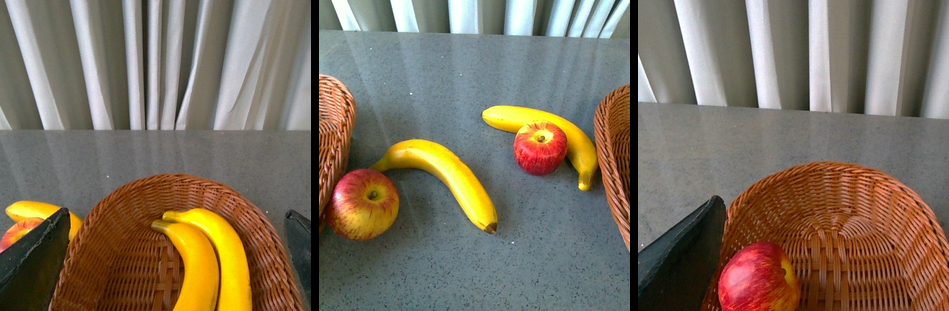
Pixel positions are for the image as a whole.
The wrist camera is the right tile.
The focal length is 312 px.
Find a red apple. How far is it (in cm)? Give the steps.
Pixel: (757, 284)
Endpoints: (718, 283), (799, 283)
Size in the image = 799 - 718 = 81 px
True size ~ 7.0 cm
Distance from the camera = focal length * true size / size in the image = 312 * 7.0 / 81 = 27.0 cm
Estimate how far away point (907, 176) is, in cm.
51.1
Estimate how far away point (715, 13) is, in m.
0.605
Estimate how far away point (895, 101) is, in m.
0.677
